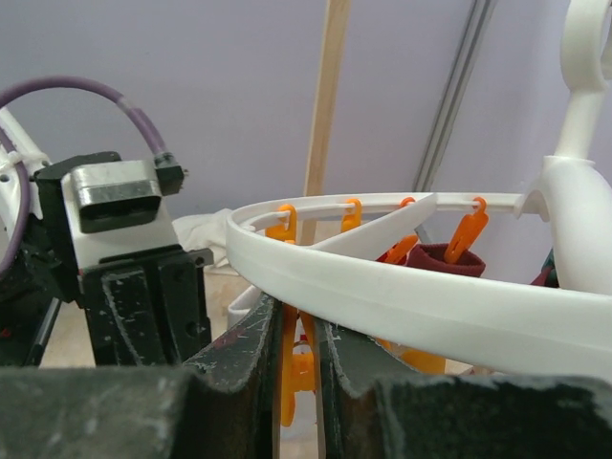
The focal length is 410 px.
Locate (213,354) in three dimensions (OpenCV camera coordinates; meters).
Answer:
(-0.018, 0.025, 0.082)

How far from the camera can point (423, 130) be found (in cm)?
89.6

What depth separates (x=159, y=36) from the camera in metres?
0.709

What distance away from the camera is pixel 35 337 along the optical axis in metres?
0.627

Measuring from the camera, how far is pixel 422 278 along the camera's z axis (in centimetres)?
8.6

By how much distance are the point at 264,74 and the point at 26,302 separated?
0.550 meters

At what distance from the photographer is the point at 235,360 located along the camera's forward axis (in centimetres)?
7.8

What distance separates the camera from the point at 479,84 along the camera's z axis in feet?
2.565

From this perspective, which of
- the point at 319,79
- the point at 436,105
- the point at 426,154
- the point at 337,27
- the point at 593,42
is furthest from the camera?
the point at 426,154

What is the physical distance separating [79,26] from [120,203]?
63.4 cm

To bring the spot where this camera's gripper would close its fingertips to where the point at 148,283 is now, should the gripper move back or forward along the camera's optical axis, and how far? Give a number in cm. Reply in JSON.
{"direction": "forward", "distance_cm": 9.1}

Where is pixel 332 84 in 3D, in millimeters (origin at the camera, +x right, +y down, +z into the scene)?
(32, -176, 504)

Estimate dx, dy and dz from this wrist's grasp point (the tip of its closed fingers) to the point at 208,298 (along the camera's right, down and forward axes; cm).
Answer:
(-16.9, 10.0, 58.0)

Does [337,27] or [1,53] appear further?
[1,53]

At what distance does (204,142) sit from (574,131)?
73.6 centimetres

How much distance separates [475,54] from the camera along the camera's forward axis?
2.551 ft

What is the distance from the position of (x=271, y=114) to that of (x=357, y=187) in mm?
270

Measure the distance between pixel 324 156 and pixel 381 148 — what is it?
37.8cm

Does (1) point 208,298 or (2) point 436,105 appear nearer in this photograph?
(1) point 208,298

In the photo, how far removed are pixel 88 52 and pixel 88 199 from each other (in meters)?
0.640

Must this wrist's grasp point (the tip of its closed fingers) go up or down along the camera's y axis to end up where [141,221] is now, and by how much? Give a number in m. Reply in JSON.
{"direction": "up", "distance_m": 0.026}

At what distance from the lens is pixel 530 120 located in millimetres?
654

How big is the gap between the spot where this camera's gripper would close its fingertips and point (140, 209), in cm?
12.3

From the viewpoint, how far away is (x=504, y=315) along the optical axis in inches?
3.05

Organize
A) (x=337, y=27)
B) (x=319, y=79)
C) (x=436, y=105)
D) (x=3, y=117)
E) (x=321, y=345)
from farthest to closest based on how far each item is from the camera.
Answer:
(x=436, y=105) → (x=319, y=79) → (x=337, y=27) → (x=3, y=117) → (x=321, y=345)

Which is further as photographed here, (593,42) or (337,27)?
(337,27)

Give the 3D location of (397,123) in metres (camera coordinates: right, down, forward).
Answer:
(0.194, -0.224, 0.876)
